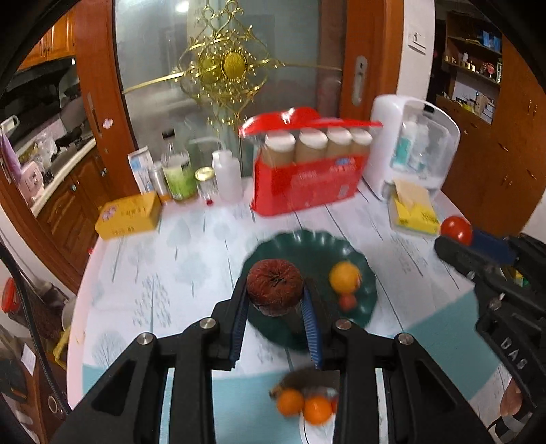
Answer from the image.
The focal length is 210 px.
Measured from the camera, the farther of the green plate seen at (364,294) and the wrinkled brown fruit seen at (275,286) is the green plate.
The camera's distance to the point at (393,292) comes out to 0.347 m.
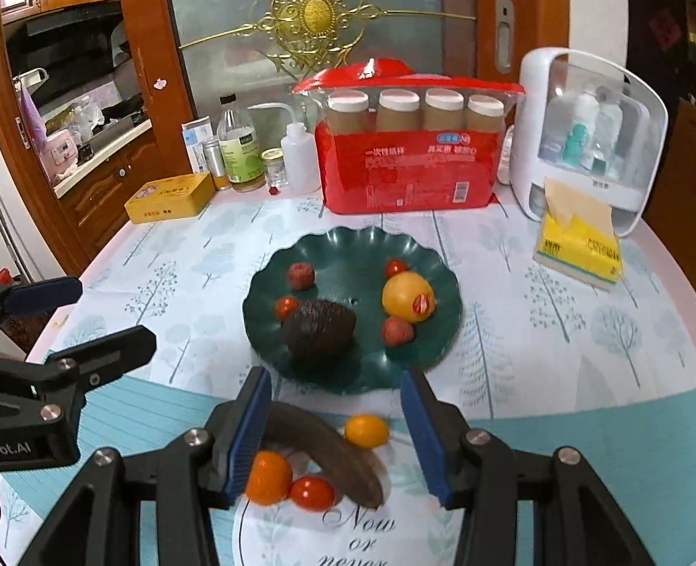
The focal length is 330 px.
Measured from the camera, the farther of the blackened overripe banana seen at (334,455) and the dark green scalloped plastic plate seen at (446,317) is the dark green scalloped plastic plate.
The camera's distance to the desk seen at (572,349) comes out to 0.303 m.
